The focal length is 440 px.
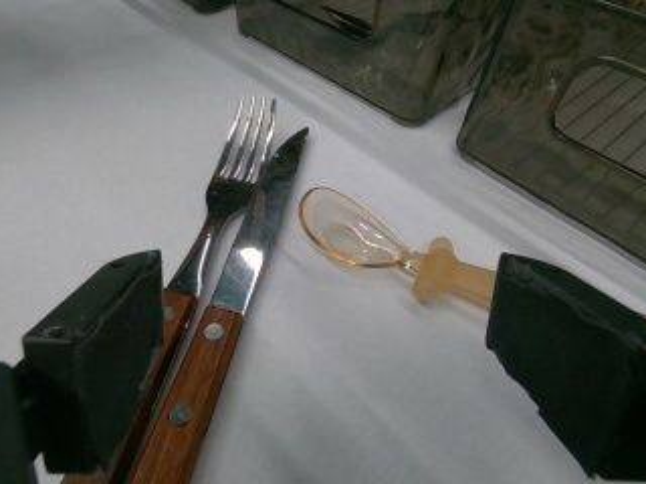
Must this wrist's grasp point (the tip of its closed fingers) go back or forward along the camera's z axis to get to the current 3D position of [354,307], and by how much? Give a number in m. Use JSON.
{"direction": "forward", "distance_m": 0.044}

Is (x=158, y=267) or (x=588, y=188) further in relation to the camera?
(x=588, y=188)

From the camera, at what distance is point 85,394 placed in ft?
0.20

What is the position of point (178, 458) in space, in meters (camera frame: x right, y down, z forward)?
(-0.038, 0.057, 0.111)

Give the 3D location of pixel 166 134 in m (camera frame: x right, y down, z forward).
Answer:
(-0.078, -0.054, 0.213)

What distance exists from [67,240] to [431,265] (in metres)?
0.14

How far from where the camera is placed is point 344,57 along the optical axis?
0.758ft

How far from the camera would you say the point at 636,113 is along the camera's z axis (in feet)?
0.80

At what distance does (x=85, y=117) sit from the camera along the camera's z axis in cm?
21.8

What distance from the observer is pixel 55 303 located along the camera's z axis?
0.15 m

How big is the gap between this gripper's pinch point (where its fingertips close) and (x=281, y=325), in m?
0.04

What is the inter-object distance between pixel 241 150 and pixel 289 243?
2.41 inches

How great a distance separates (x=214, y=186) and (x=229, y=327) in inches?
2.91

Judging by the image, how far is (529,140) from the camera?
0.601 ft

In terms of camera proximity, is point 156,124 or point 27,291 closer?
point 27,291

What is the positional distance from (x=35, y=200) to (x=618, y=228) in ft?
0.78

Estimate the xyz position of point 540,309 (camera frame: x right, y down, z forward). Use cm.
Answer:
(4.0, 1.2, 8.4)

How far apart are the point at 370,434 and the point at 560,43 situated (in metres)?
0.14

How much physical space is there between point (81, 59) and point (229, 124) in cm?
11.9

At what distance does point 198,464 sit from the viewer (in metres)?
0.12

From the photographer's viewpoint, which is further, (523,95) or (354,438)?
(523,95)

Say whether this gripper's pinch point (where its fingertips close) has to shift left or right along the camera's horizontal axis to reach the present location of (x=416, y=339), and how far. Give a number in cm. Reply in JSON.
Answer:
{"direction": "right", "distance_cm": 3.3}

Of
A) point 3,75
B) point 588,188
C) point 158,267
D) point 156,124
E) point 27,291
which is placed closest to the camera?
point 158,267

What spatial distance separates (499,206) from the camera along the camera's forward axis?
0.641 feet

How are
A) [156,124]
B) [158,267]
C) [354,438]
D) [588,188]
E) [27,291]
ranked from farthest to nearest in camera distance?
[156,124] → [588,188] → [27,291] → [354,438] → [158,267]

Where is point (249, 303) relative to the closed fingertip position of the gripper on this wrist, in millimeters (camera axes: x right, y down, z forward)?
(-24, 13, 37)

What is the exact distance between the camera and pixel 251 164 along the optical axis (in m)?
0.20
